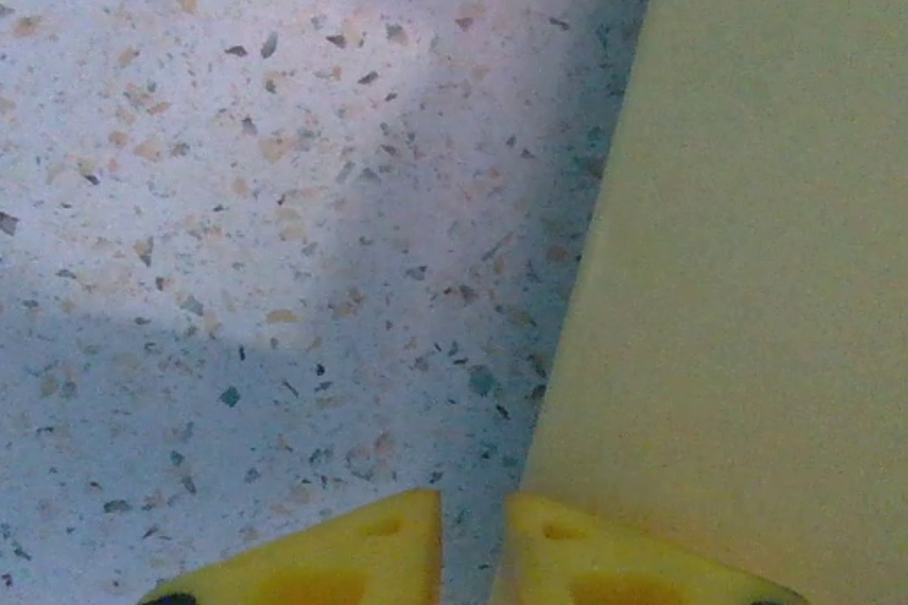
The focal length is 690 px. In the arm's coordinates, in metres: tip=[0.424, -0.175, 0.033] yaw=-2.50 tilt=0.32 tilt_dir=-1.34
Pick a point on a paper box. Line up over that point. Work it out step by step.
Paper box: pixel (780, 261)
Going straight down, the gripper lands at: (455, 465)
Gap right in the picture ≈ 0.043 m
Gap up in the picture ≈ 0.035 m
Picture right, in the arm's axes = (cos(yaw), sin(yaw)) = (cos(-2.50), sin(-2.50)) = (-0.801, -0.598)
Picture up, in the arm's axes = (-sin(yaw), cos(yaw)) = (0.598, -0.801)
Move = gap right × picture right + gap up × picture up = 0.043 × (-0.801, -0.598) + 0.035 × (0.598, -0.801) = (-0.014, -0.054) m
Goal = tip + move = (0.424, -0.175) + (-0.014, -0.054) = (0.410, -0.229) m
Distance to move = √((-0.014)² + (-0.054)²) = 0.056 m
Lined up before moving (within 0.02 m)? 0.056 ≥ 0.02, so no
